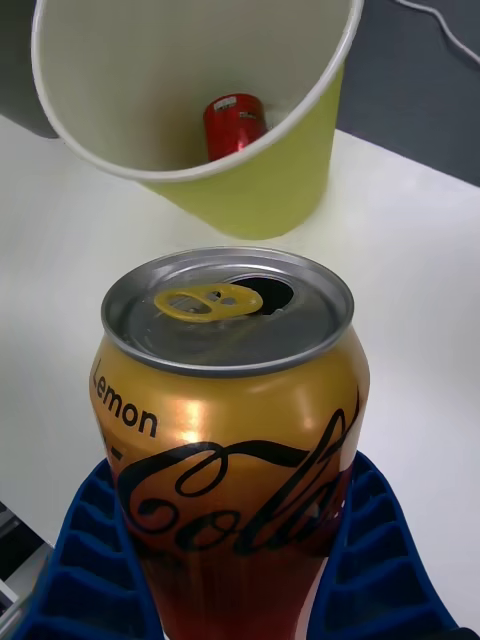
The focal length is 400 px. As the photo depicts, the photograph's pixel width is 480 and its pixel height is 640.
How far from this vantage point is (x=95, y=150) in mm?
268

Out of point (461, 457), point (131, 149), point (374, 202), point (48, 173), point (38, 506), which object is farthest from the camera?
point (48, 173)

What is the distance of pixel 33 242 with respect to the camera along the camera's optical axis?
20.95 inches

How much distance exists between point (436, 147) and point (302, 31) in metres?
0.192

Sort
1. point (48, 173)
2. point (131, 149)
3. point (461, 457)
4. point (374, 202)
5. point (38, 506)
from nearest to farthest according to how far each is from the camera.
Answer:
point (131, 149)
point (461, 457)
point (374, 202)
point (38, 506)
point (48, 173)

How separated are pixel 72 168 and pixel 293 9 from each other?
0.356 meters

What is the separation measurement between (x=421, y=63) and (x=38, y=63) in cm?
38.5

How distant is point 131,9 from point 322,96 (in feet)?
0.653

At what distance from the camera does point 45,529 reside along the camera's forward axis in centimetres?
47.4

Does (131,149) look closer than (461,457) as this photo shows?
Yes

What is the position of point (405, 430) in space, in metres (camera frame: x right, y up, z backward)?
(0.167, -0.106, -0.385)

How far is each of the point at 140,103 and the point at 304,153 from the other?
17.8cm

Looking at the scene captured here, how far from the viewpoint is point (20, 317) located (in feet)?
1.718

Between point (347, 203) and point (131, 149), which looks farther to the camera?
point (347, 203)

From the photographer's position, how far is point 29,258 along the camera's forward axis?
20.92 inches

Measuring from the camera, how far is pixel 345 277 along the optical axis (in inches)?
16.34

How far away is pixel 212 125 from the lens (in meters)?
0.392

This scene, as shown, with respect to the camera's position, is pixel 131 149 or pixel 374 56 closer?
pixel 131 149

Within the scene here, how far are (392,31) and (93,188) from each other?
0.399 m

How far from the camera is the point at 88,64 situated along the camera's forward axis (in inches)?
11.24

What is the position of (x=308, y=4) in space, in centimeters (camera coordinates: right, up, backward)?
(5.1, 22.3, -27.1)

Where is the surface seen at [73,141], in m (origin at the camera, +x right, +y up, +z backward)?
(-0.102, 0.114, -0.244)

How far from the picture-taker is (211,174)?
0.697 ft
